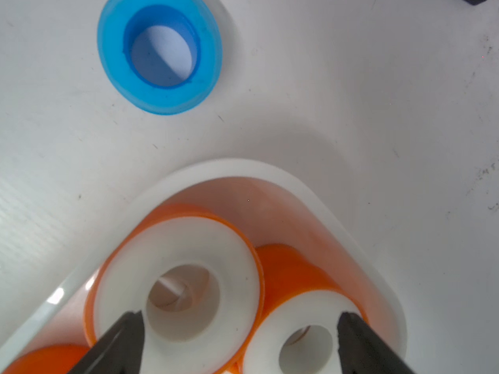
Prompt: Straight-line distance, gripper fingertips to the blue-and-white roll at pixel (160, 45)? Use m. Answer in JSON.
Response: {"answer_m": 0.128}

